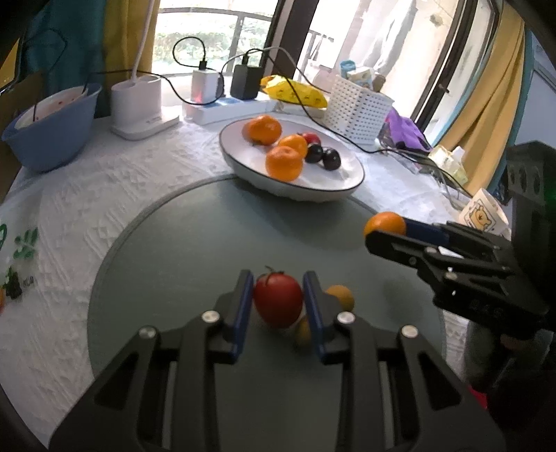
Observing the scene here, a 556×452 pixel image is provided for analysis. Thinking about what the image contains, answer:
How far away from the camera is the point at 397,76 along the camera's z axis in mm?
1100

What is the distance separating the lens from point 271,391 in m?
0.099

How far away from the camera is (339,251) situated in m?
0.186

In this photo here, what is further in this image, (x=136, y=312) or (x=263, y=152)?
(x=263, y=152)

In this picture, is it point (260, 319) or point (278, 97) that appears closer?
point (260, 319)

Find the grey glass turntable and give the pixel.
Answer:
[195, 250]

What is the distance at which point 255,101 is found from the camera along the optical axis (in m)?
0.347

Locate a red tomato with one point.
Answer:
(278,303)

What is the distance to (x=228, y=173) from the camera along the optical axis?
22.5 centimetres

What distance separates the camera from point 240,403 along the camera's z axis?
3.52 inches

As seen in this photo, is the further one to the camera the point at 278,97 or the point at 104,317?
the point at 278,97

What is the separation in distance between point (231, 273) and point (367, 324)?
0.332ft

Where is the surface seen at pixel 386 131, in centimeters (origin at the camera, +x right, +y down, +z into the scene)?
(26.7, -22.5, 43.2)

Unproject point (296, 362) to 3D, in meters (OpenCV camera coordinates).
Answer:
(0.013, 0.087, 0.115)

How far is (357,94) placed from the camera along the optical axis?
305 mm

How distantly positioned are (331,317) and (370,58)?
185.3 cm

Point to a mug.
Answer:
[483, 212]

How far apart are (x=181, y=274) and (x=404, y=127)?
57.8cm

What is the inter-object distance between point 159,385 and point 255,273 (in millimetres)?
108

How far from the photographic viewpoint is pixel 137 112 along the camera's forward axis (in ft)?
0.767
